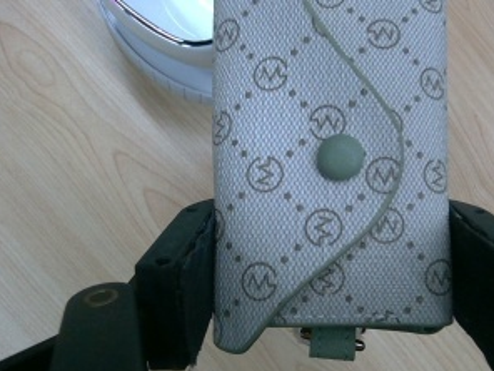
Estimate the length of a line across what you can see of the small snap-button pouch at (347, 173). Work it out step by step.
True size ≈ 5.3 cm
Edges: (216, 176), (446, 172)
Size in pixels = sqrt((446 - 216)^2 + (176 - 172)^2) = 230 px
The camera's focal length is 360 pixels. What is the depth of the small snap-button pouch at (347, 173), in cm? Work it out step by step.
Distance = focal length * true size / size in pixels = 360 * 5.3 / 230 = 8.3 cm
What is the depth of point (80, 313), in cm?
6.1
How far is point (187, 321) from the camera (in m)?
0.069
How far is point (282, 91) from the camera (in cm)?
8.0
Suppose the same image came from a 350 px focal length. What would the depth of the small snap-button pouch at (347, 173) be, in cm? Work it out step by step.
Distance = focal length * true size / size in pixels = 350 * 5.3 / 230 = 8.1 cm
